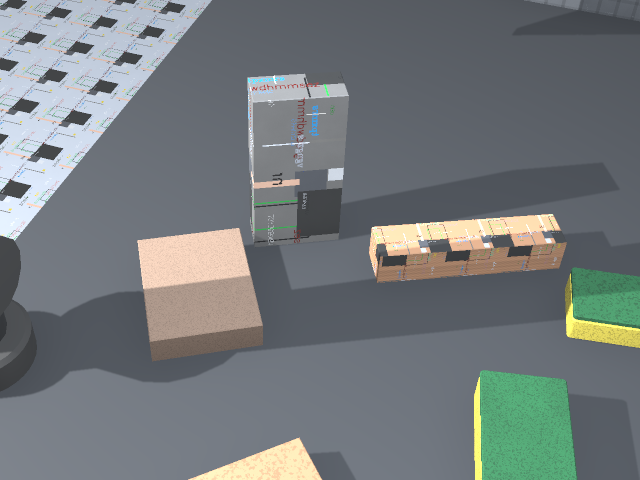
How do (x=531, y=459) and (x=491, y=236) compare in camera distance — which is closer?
(x=531, y=459)

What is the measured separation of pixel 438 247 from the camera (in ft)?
2.830

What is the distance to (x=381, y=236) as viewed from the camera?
34.28 inches

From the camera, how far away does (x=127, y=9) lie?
9.618ft

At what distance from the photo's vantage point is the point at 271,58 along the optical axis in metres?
1.159

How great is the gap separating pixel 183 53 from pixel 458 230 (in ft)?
1.556

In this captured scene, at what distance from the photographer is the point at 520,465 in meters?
0.691

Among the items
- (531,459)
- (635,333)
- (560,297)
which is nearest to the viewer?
(531,459)

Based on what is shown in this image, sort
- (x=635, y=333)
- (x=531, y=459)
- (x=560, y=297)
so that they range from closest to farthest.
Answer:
(x=531, y=459) < (x=635, y=333) < (x=560, y=297)

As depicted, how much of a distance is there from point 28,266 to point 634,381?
1.877 feet

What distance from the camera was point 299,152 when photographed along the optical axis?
2.730 feet

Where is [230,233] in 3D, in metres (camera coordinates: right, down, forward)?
(-0.087, -0.006, 0.878)

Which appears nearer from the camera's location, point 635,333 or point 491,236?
point 635,333

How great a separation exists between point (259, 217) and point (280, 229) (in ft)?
0.091

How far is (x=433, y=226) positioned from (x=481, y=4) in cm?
52.4

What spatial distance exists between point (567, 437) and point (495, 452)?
0.200 feet

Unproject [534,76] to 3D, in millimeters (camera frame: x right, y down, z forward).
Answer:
(273, -208, 1153)

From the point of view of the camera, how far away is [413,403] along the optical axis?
0.775m

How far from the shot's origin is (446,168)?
101.0cm

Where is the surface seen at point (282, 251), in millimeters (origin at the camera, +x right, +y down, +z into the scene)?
(-37, 11, 903)

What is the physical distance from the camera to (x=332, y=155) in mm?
841

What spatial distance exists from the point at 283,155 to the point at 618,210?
1.251 feet
